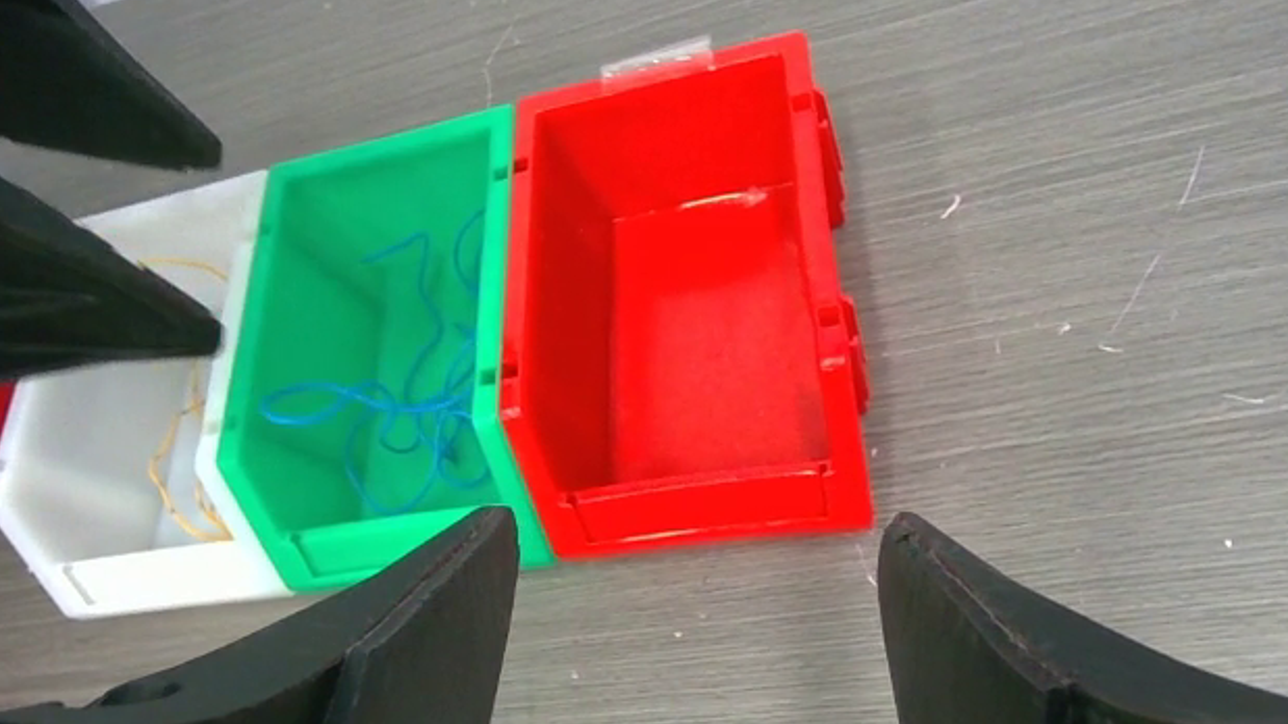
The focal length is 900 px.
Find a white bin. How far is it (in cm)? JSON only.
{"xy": [73, 504], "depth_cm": 40.1}
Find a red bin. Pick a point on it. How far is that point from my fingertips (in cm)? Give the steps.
Where the fingertips would meet: pixel (690, 532), depth ≈ 14.9 cm
Red bin: pixel (679, 358), depth ≈ 38.9 cm
Ahead = object depth - fingertip depth = 38.9 - 14.9 = 24.0 cm
Right of the fingertips ≈ -1.0 cm
Down from the fingertips ≈ -4.6 cm
Total distance = sqrt(ahead^2 + right^2 + down^2) = sqrt(24.0^2 + (-1.0)^2 + (-4.6)^2) = 24.5 cm
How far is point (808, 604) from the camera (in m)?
0.337
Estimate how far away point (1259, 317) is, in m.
0.326
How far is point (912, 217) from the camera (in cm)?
38.2
